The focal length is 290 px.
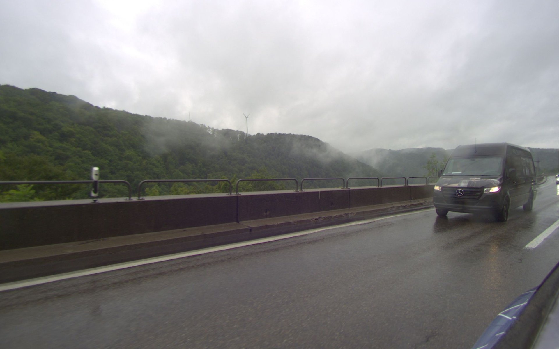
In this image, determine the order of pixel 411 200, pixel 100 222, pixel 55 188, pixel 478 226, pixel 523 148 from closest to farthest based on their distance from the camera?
pixel 100 222 → pixel 478 226 → pixel 523 148 → pixel 411 200 → pixel 55 188

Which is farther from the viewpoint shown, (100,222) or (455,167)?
(455,167)

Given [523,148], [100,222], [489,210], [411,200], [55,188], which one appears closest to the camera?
[100,222]

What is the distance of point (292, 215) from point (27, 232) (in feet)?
20.3

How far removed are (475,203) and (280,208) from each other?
19.7ft

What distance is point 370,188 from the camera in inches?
465

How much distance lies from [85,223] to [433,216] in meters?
9.95

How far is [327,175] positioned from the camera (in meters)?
9.83

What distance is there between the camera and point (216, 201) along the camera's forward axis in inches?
287

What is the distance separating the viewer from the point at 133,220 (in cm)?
607

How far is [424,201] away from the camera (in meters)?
13.7

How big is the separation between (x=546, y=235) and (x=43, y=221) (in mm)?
10566

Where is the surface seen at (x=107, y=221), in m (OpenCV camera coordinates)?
(-3.36, 0.97, 5.77)

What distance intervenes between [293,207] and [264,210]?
3.85 feet

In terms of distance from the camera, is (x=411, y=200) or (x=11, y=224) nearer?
(x=11, y=224)

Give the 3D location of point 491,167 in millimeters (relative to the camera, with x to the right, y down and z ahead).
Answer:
(7833, -139, 10497)

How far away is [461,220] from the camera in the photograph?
29.7 feet

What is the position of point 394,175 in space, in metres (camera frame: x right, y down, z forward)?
(5.53, 0.21, 13.49)

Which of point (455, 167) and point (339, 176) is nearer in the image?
point (455, 167)

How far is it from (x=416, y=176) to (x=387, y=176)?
292 centimetres

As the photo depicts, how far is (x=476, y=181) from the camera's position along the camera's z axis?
9.01m

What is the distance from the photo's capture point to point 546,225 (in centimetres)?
796

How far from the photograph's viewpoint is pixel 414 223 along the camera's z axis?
8.37m
